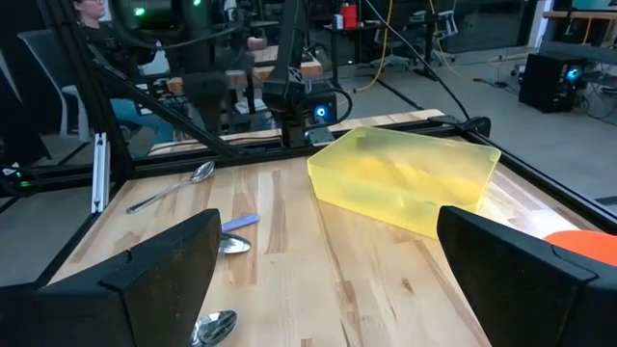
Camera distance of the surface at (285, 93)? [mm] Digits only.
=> 590
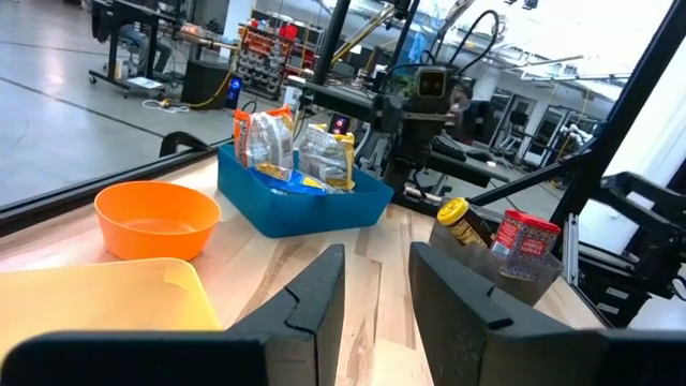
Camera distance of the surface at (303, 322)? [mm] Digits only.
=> 60
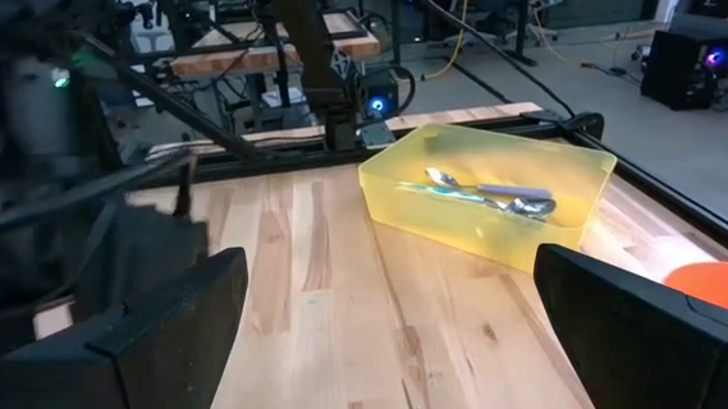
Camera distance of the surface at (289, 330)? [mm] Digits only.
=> 379
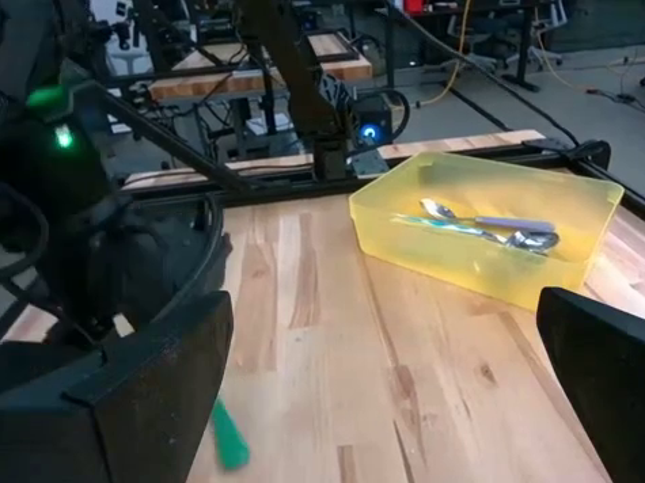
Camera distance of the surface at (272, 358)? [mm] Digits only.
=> 395
